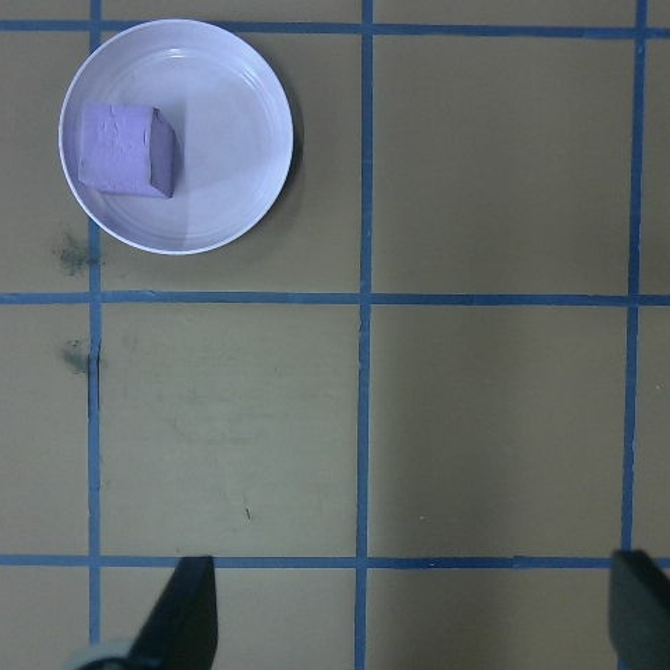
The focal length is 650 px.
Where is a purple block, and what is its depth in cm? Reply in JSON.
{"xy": [124, 138], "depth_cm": 50.9}
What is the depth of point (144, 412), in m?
0.578
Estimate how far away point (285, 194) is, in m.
0.575
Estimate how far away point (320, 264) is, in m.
0.577
